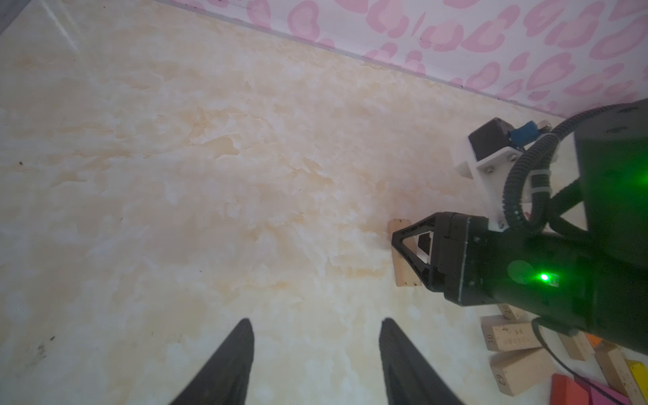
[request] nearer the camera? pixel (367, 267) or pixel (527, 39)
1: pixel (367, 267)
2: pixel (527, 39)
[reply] 1
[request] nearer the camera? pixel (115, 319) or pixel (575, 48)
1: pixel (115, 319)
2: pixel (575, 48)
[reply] 1
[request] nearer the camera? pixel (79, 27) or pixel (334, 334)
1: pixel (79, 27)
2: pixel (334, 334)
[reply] 2
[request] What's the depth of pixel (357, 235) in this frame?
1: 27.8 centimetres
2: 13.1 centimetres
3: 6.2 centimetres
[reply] 1
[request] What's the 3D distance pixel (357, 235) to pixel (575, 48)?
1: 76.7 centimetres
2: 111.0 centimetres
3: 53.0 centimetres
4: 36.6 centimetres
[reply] 3
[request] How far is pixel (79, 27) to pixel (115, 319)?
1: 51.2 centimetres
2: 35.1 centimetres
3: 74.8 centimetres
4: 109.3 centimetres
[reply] 2
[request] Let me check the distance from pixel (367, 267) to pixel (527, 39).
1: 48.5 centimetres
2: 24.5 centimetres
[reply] 1
